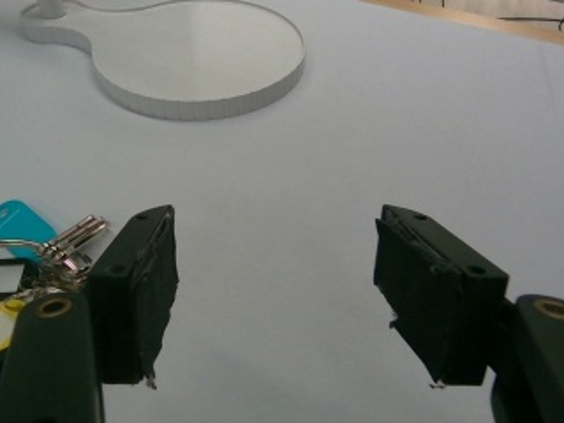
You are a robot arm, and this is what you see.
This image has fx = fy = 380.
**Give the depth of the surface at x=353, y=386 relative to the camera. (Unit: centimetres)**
The camera is 16.0 cm from the surface at x=353, y=386.

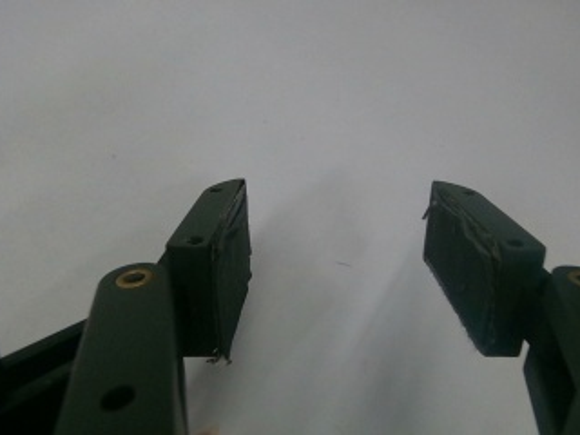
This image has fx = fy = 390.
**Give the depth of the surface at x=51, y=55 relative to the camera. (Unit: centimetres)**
The camera is 14.3 cm from the surface at x=51, y=55.

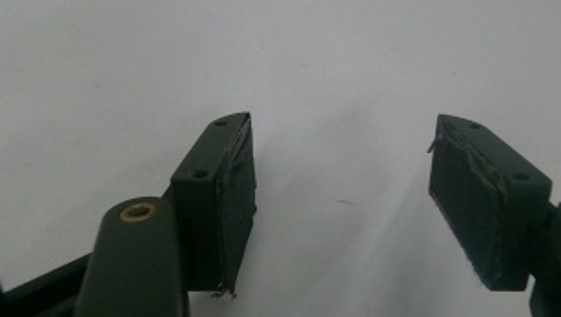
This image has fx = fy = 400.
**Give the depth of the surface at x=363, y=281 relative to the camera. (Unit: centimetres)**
The camera is 11.7 cm from the surface at x=363, y=281.

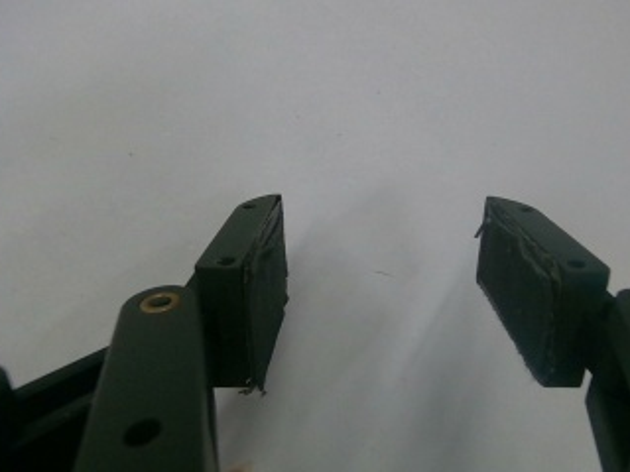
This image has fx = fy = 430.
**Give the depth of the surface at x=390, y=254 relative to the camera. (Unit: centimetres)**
The camera is 13.2 cm from the surface at x=390, y=254.

